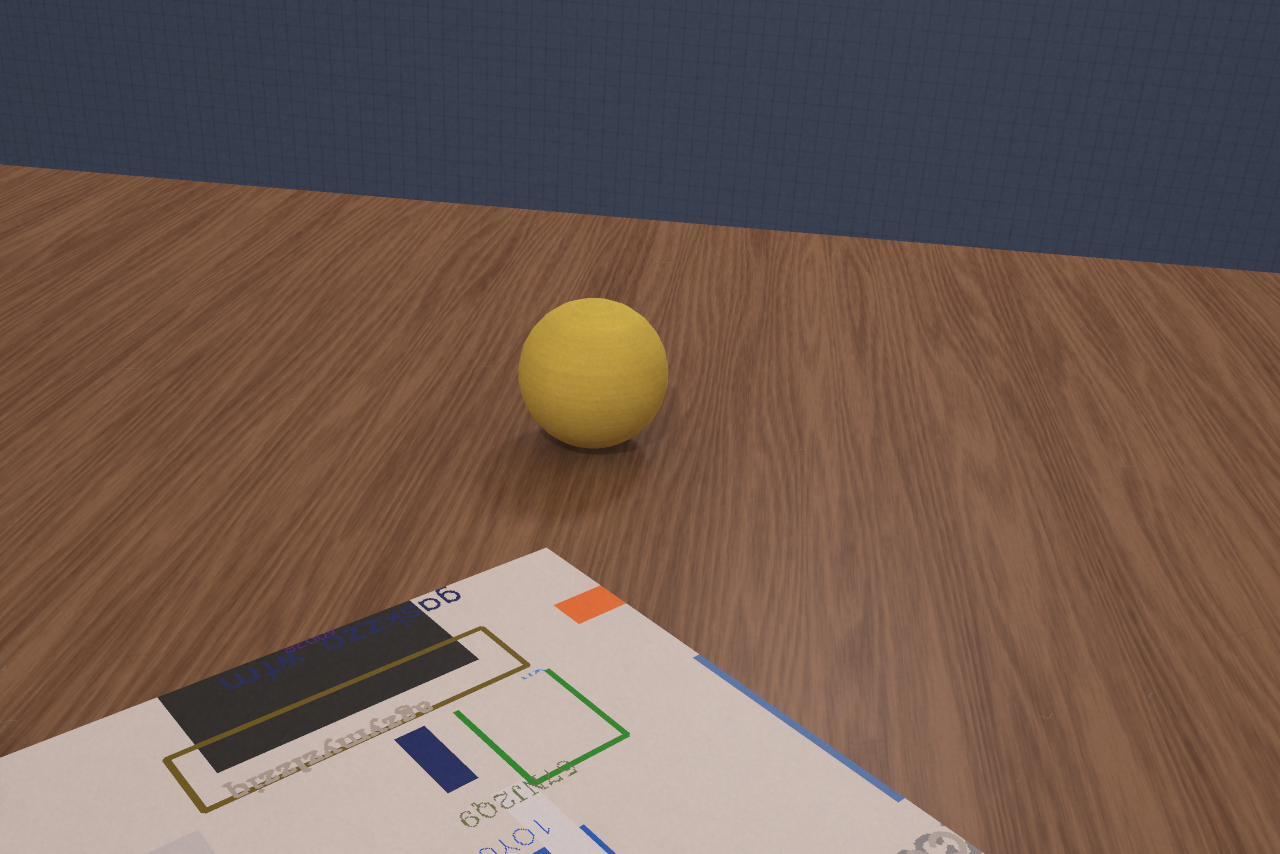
Say whether the ball @ (x=593, y=373) is located less than 76 cm from the camera that shot this.
Options: Yes | No
Yes

Pixel (x=925, y=603) and pixel (x=794, y=259): which is further from the camera?
Options: pixel (x=925, y=603) | pixel (x=794, y=259)
pixel (x=794, y=259)

What's the camera depth reading for pixel (x=476, y=283)?
Options: 92.2 cm | 48.2 cm
48.2 cm

Find the depth of pixel (x=431, y=764).
Options: 12.0 cm | 21.0 cm
21.0 cm

Which of these two is further from the camera: pixel (x=1085, y=178), pixel (x=1095, y=410)?
Options: pixel (x=1095, y=410) | pixel (x=1085, y=178)
pixel (x=1085, y=178)

